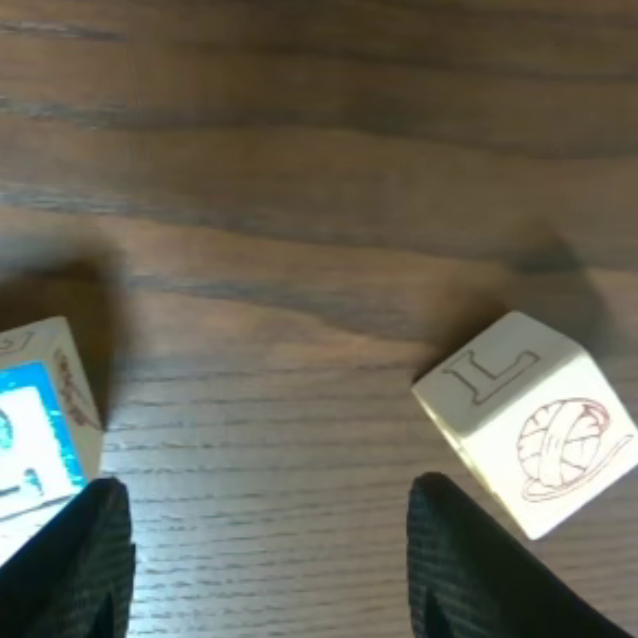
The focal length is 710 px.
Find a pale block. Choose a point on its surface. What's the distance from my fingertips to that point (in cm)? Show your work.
Where the fingertips would meet: pixel (258, 530), depth ~ 9.5 cm
Pale block: pixel (516, 396), depth ~ 13.7 cm
Forward = object depth - fingertip depth = 13.7 - 9.5 = 4.2 cm
Right of the fingertips ~ 5.0 cm
Down from the fingertips ~ -1.0 cm
Total distance = sqrt(forward**2 + right**2 + down**2) = sqrt(4.2**2 + 5.0**2 + (-1.0)**2) = 6.6 cm
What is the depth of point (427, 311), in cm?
16.3
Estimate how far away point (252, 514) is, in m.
0.166
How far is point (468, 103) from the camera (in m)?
0.156
